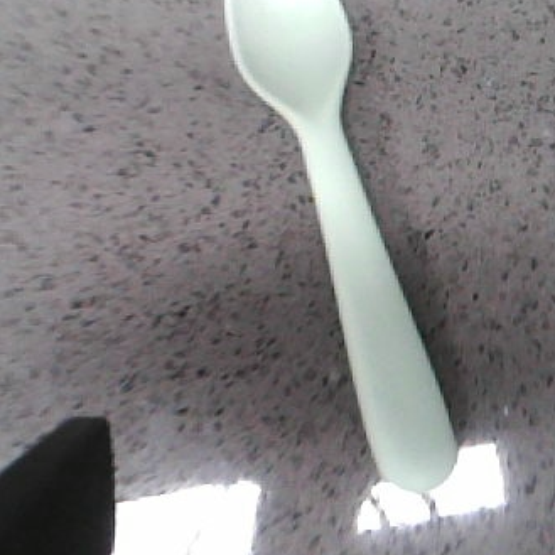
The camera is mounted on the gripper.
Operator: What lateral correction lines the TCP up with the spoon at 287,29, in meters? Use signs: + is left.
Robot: 0.018
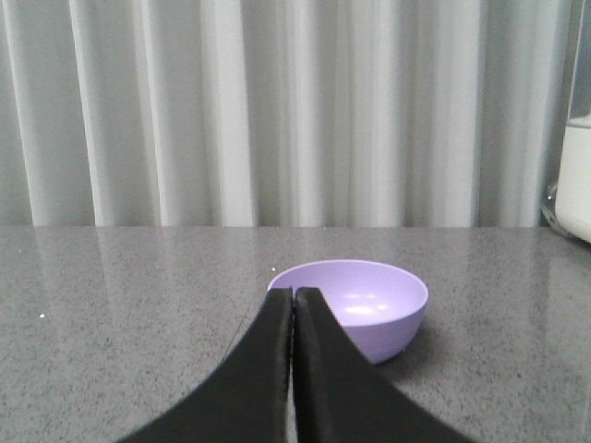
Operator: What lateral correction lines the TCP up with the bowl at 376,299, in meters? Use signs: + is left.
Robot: -0.079
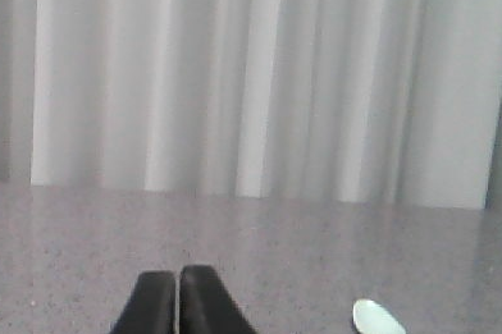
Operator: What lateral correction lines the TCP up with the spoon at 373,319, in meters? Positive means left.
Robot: -0.149
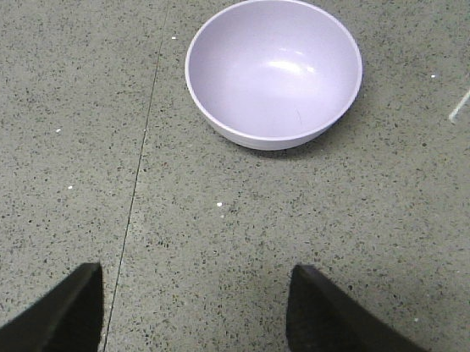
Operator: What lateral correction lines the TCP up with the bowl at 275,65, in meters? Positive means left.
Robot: -0.071
